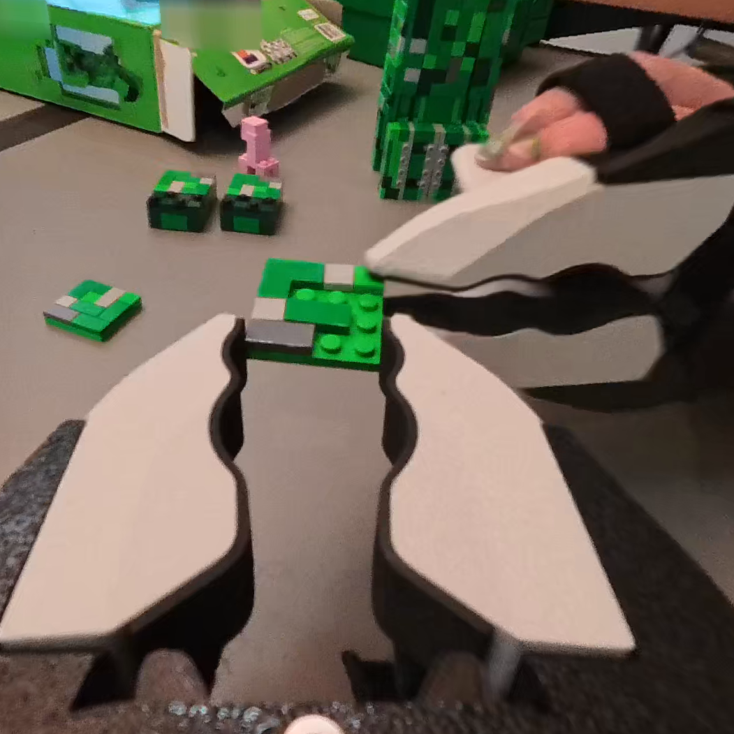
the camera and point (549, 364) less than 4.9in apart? no
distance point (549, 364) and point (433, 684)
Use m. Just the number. 0.122
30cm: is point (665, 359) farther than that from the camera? no
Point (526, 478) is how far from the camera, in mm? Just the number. 87
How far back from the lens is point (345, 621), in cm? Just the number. 17.3
